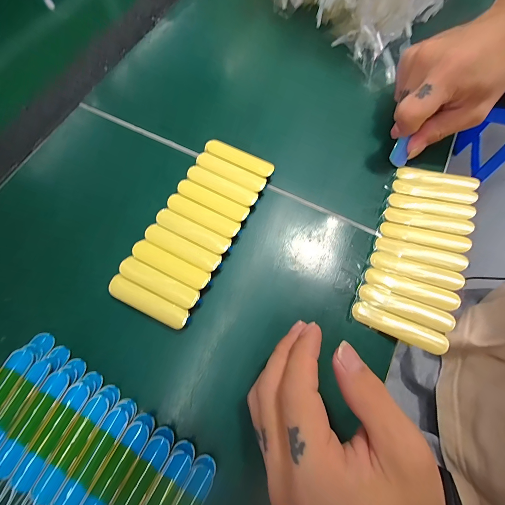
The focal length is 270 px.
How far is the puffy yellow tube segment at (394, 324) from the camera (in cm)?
19.0
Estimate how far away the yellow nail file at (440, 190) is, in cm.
22.7
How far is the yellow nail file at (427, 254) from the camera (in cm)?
20.6
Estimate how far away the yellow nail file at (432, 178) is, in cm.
23.2
